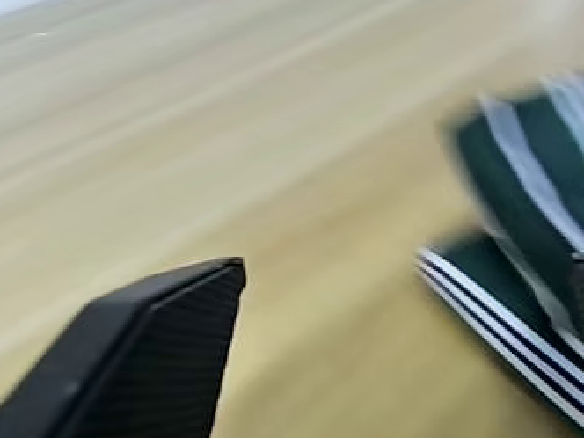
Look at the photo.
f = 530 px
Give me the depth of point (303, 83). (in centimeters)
29.3 centimetres

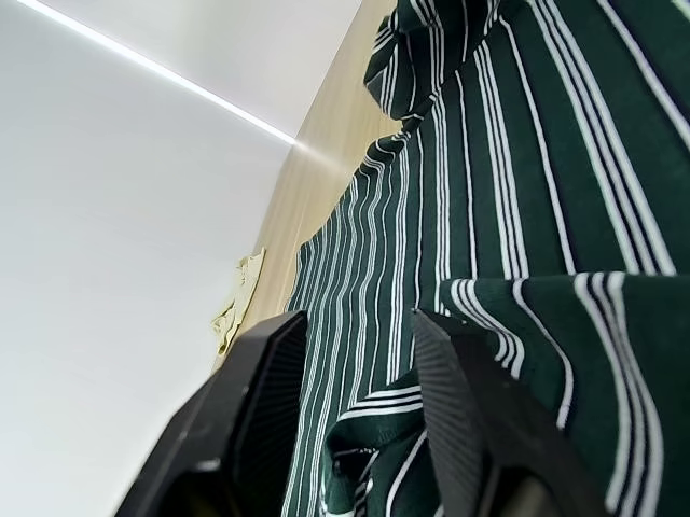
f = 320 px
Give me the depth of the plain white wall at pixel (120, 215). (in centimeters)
69.4 centimetres

